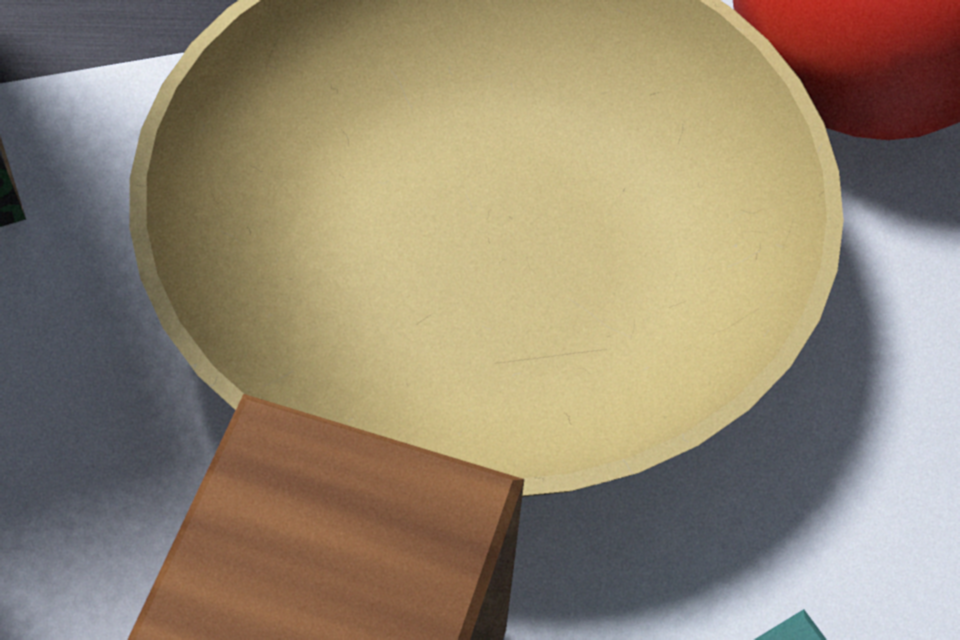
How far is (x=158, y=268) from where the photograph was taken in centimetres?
25.6

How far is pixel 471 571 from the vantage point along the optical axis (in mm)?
192

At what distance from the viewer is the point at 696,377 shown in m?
0.265

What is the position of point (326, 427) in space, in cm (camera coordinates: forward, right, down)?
(20.3, -2.1, 1.5)

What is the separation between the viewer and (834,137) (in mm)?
313

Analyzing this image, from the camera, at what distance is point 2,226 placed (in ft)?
0.964

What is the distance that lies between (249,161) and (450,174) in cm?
4.1

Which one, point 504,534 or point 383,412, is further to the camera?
point 383,412

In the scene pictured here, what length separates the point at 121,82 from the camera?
31.6 centimetres

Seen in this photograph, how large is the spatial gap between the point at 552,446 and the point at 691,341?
0.036 m

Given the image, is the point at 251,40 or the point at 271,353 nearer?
the point at 271,353

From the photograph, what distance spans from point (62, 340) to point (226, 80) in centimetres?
6.0

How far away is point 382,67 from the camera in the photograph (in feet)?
1.004

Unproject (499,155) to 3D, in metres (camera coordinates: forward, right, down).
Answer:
(0.303, 0.004, -0.034)

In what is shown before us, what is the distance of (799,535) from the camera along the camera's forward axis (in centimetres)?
26.4

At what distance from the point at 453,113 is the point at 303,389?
0.076m

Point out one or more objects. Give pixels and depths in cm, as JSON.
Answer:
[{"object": "bowl", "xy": [490, 222], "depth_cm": 29.4}]

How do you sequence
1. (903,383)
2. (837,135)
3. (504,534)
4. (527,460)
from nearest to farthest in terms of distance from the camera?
1. (504,534)
2. (527,460)
3. (903,383)
4. (837,135)
